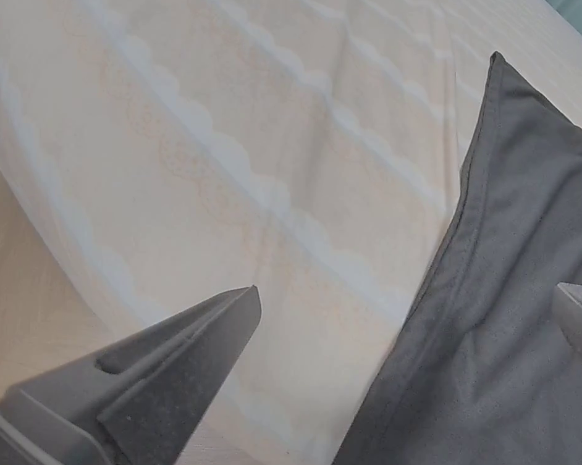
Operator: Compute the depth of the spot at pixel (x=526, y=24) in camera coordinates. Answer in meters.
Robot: 0.428
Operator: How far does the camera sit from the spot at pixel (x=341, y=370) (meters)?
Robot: 0.144
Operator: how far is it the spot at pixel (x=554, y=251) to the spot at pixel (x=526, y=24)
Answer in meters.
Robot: 0.564
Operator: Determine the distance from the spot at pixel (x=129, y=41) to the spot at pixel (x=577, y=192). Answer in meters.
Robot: 0.384
